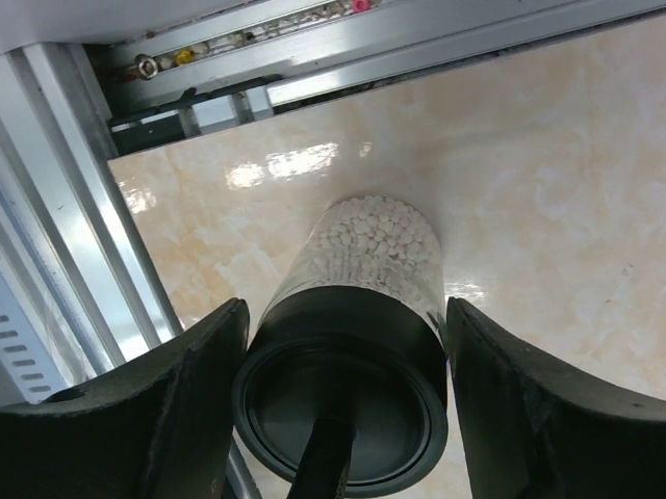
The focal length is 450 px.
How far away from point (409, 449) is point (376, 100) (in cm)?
13.9

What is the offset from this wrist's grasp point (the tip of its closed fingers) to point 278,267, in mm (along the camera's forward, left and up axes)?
(84, 33, 10)

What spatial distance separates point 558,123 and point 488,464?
14.1 cm

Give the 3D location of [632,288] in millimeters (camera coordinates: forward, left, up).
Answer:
(204, -140, -18)

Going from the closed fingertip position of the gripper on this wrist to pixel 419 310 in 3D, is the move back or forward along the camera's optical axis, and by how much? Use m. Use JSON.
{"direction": "back", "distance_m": 0.020}

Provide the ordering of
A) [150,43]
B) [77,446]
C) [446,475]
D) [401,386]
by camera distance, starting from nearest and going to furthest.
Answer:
1. [77,446]
2. [401,386]
3. [150,43]
4. [446,475]

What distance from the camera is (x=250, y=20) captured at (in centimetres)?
23.2

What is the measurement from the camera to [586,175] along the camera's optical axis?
0.19m

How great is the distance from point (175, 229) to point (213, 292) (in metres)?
0.04

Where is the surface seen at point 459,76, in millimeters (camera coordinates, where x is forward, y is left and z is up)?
(181, -52, 71)

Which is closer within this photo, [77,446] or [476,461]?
[77,446]

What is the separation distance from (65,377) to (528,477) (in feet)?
0.97

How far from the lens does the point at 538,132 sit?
0.18 m

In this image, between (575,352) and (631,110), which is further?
(575,352)

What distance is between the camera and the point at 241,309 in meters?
0.14

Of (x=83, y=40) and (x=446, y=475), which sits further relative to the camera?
(x=446, y=475)

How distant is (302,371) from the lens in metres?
0.11

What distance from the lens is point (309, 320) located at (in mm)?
114

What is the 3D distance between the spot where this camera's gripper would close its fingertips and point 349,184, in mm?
77

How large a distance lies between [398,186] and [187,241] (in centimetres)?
11.3

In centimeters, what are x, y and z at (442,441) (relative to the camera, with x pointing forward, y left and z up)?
(11.2, -2.8, -4.8)

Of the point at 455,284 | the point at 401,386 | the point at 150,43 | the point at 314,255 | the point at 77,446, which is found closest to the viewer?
the point at 77,446

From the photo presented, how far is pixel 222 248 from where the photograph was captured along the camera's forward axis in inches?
9.24

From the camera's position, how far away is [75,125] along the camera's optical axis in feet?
0.73

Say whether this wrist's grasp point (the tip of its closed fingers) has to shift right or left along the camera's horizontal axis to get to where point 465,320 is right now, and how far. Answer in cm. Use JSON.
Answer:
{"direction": "right", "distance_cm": 3.1}

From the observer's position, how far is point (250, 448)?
0.12 metres
